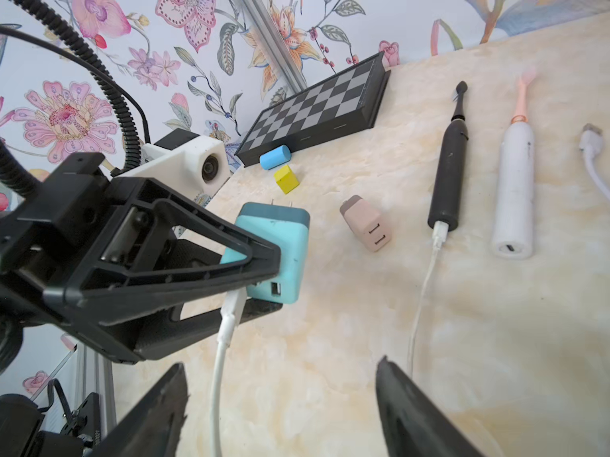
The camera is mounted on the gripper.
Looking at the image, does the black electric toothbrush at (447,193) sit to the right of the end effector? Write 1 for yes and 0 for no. 1
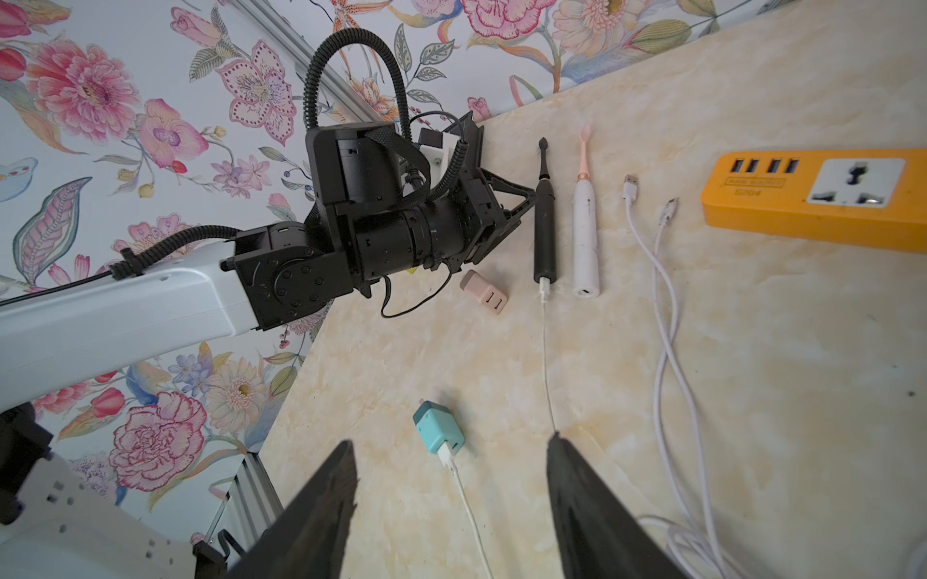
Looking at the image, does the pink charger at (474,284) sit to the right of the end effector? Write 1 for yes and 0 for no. 1
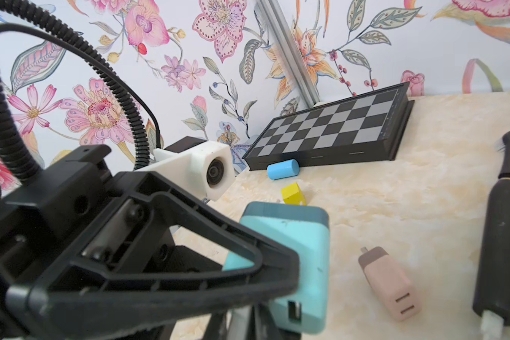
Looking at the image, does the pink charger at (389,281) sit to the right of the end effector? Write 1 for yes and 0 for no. 1
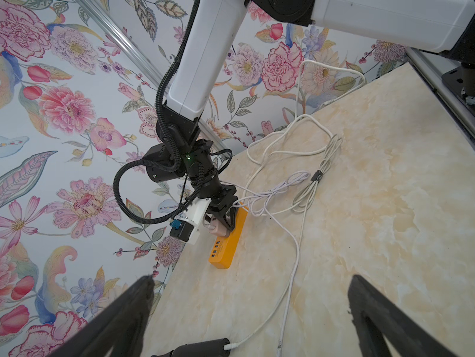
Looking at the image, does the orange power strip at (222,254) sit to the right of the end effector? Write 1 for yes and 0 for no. 0
